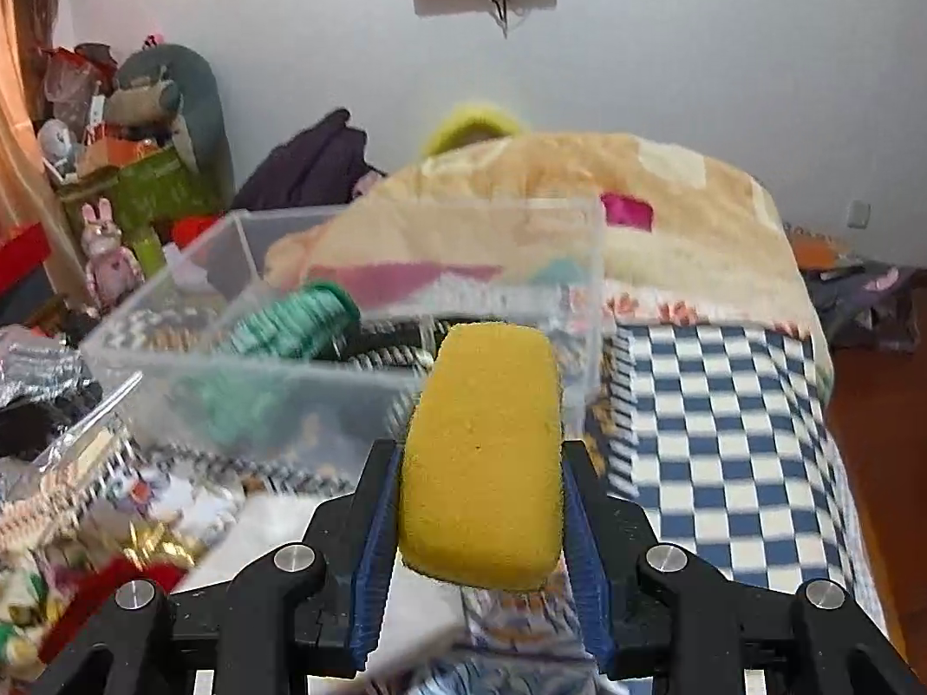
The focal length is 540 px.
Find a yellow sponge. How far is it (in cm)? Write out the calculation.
Pixel: (481, 459)
Edges: (403, 457), (560, 457)
Size in the image = 560 - 403 = 157 px
Real size ≈ 3.3 cm
Distance = focal length * real size / size in the image = 540 * 3.3 / 157 = 11.4 cm
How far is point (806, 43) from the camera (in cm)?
119.2
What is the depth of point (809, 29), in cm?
116.4
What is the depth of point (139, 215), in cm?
140.2
